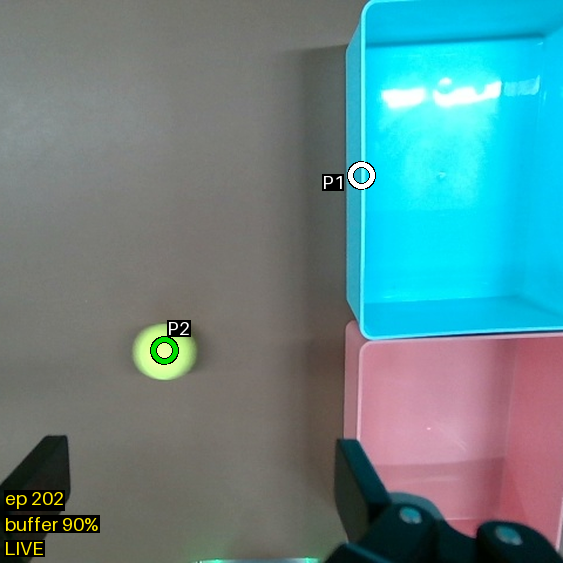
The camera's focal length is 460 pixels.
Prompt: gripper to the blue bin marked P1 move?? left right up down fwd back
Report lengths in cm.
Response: right 13.4 centimeters, up 13.1 centimeters, forward 28.6 centimeters

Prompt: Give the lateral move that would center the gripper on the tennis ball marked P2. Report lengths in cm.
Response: left 6.9 centimeters

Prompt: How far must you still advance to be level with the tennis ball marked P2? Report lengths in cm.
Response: 36.2 centimeters

